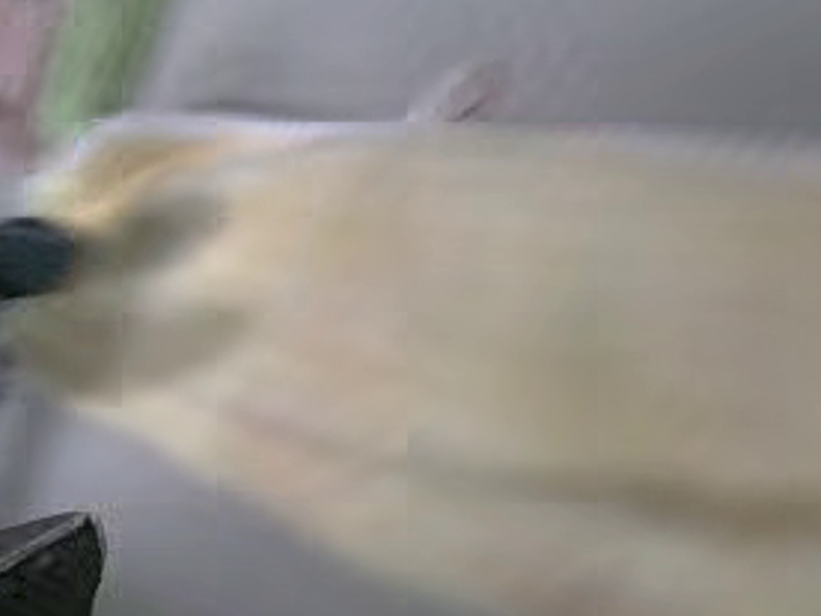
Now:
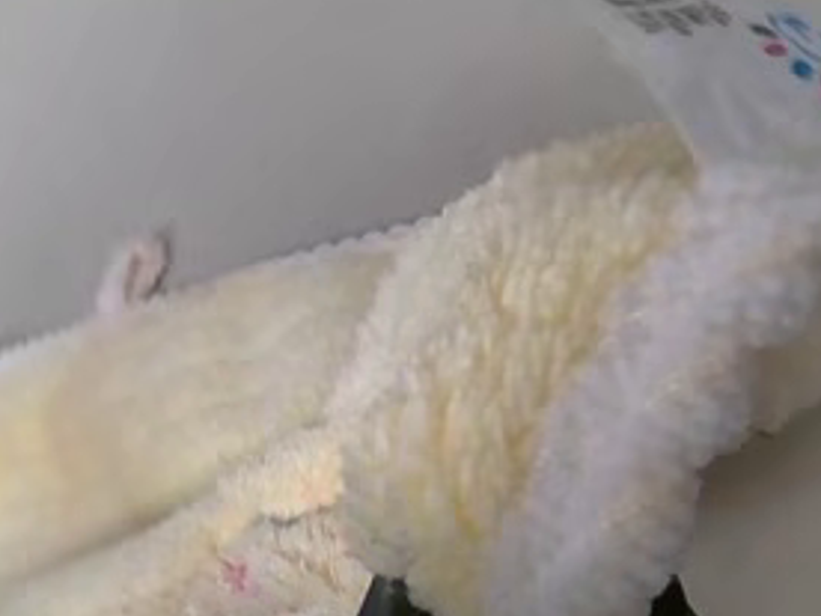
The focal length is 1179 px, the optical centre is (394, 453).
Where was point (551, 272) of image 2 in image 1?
moved
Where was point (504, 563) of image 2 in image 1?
moved
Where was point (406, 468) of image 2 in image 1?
moved
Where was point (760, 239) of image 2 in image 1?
moved
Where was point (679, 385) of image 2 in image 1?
moved
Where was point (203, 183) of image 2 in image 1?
[679, 11]
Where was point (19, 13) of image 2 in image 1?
out of view
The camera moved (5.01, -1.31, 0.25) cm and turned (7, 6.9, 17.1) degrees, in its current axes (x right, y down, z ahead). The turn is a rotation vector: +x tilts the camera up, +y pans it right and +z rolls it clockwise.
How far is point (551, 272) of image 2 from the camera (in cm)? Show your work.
In image 1: it moved, so can't triangulate
Depth ~ 7.6 cm
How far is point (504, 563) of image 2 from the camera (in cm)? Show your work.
In image 1: it moved, so can't triangulate
Depth ~ 6.8 cm
